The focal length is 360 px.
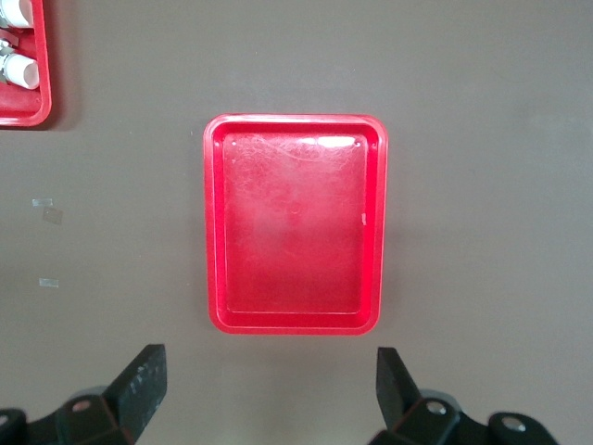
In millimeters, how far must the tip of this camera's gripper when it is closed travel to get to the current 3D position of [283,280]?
413

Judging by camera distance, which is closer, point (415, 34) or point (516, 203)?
point (415, 34)

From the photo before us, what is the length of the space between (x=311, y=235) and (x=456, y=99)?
0.296 meters

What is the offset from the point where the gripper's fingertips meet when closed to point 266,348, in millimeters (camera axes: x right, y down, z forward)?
(-43, 147, 432)

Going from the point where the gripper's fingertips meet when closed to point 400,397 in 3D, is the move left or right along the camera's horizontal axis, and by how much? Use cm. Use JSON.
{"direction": "right", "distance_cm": 4.4}

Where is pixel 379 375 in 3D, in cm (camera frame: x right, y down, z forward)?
(3.2, 6.1, 14.3)

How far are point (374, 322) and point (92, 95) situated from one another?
21.67 inches

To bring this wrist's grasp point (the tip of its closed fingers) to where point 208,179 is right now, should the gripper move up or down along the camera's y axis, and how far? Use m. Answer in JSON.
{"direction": "up", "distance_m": 0.125}

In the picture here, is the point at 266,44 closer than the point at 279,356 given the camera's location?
Yes

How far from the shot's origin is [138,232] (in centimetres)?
56.6

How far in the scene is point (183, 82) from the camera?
52.9cm

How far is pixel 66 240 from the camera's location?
1.867 ft

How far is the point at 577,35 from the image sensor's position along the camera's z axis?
51.4cm

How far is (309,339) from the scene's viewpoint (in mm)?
593

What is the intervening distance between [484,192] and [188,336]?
528mm

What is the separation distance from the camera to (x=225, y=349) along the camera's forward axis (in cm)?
59.7

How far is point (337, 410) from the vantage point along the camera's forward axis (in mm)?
614

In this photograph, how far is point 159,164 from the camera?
0.549 metres

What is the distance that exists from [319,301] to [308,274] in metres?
0.049

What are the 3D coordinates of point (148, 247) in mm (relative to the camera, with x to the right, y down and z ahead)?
(-239, 38, 570)

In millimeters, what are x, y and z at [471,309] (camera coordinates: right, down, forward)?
(282, 139, 583)

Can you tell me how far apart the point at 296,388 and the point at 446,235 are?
1.167 feet

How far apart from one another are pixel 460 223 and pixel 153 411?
1.735 ft

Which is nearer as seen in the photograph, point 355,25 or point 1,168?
point 355,25

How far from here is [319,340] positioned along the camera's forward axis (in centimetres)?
59.3
